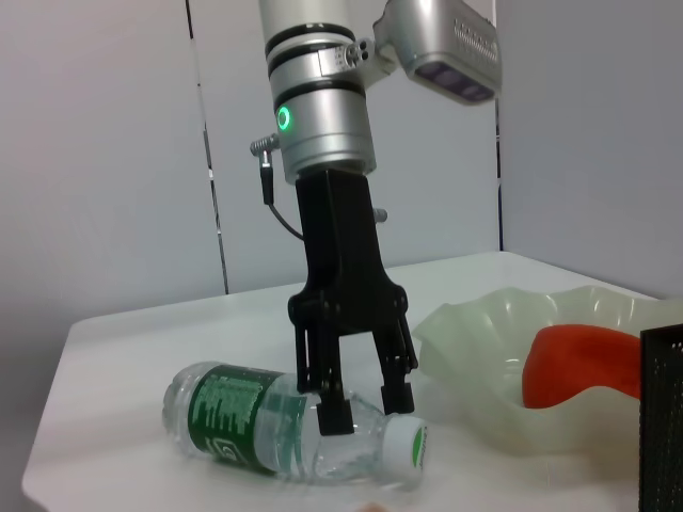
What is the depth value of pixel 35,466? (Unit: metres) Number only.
0.45
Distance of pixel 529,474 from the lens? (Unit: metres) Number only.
0.39
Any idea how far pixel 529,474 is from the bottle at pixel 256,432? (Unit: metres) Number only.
0.16
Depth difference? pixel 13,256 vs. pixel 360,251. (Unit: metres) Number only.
0.43
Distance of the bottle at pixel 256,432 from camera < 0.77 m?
yes
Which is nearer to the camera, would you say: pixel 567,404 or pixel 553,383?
pixel 567,404
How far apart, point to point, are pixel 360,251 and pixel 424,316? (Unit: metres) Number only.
0.35
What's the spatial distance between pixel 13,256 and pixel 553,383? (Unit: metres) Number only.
0.66
